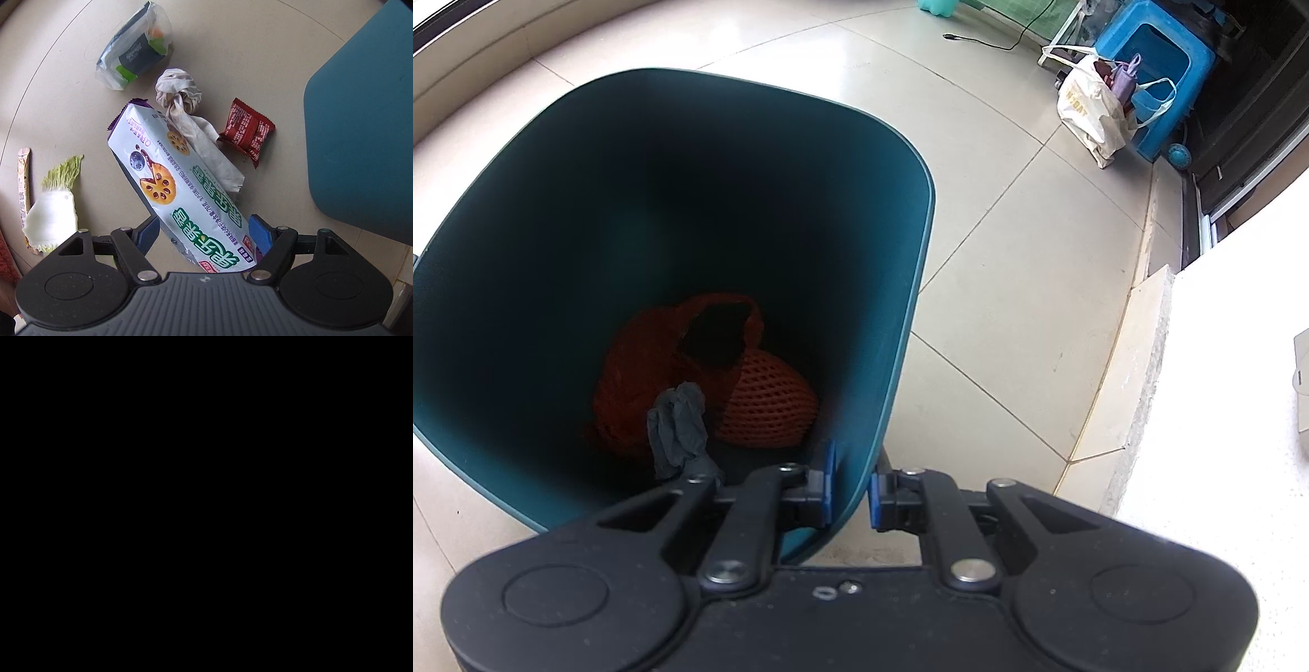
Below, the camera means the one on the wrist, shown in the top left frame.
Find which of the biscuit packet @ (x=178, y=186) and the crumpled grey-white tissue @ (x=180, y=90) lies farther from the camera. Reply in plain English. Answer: Looking at the biscuit packet @ (x=178, y=186) and the crumpled grey-white tissue @ (x=180, y=90), the one further back is the crumpled grey-white tissue.
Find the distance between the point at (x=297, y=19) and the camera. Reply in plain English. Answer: From where the picture was taken, the point at (x=297, y=19) is about 22.0 cm away.
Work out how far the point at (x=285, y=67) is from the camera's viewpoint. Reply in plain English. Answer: The point at (x=285, y=67) has a depth from the camera of 21.5 cm.
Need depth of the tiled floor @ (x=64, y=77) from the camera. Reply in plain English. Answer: The distance between the lens and the tiled floor @ (x=64, y=77) is 18.9 cm.
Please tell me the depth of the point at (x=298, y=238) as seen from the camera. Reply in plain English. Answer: The distance between the lens and the point at (x=298, y=238) is 8.8 cm.
